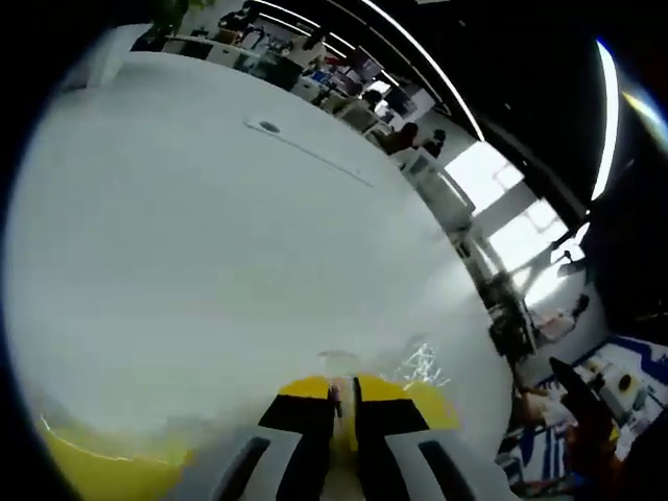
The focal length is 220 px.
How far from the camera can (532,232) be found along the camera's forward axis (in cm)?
318.0

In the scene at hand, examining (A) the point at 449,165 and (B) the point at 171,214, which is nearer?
(B) the point at 171,214

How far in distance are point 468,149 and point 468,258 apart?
4.093 metres

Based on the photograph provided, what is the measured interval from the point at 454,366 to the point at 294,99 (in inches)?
33.64

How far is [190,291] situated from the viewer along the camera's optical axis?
0.105m

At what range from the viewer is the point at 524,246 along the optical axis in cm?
330.4

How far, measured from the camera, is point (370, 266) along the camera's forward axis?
252 millimetres

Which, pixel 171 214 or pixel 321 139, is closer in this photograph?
pixel 171 214

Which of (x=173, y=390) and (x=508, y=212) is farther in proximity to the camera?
(x=508, y=212)

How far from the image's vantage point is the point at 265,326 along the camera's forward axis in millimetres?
129

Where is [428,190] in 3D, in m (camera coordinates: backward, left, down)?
(-0.952, -0.396, -0.391)

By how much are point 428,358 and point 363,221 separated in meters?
0.202

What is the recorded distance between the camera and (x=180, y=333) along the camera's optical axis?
0.292 feet

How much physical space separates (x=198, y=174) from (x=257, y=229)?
80 millimetres

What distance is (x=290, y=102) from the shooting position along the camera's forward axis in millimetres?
509

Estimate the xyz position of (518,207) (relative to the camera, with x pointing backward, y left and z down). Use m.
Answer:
(-3.416, -3.601, -1.362)

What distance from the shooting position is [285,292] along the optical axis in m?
0.153
